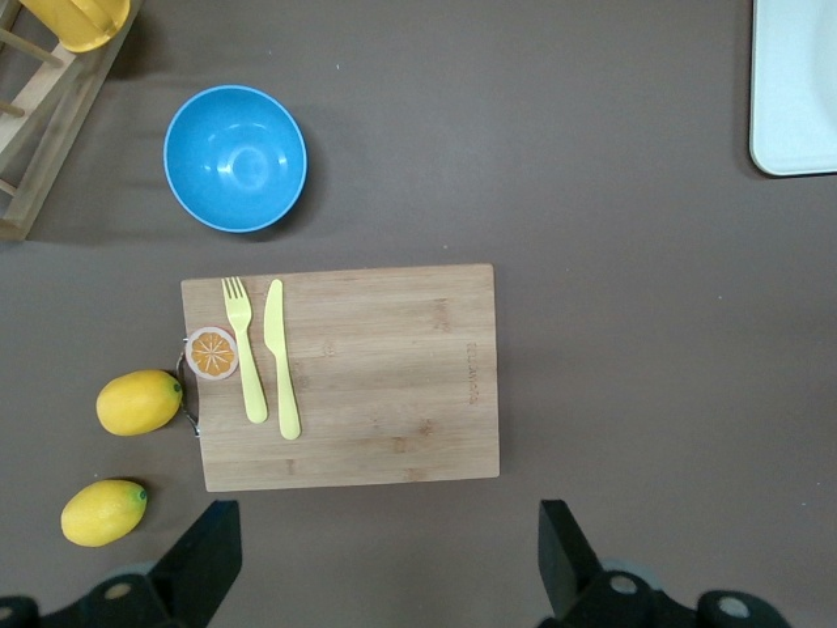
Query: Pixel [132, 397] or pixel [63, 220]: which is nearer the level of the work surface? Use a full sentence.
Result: The one that's lower is pixel [63, 220].
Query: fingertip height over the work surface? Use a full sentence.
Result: The tool tip's height over the work surface is 39.4 cm.
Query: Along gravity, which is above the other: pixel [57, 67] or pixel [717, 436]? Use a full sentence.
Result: The one that's higher is pixel [57, 67].
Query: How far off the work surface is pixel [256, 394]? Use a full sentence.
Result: Relative to the work surface, the height of pixel [256, 394] is 1.7 cm.
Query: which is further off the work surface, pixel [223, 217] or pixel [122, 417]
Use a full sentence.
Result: The one that's higher is pixel [122, 417].
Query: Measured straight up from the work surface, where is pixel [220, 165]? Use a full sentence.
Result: Pixel [220, 165] is 1.6 cm above the work surface.
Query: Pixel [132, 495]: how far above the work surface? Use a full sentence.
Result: Pixel [132, 495] is 3.0 cm above the work surface.
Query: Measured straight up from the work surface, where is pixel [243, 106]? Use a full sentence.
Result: Measured up from the work surface, pixel [243, 106] is at 3.6 cm.
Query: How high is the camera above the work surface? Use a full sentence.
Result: The camera is 54.9 cm above the work surface.
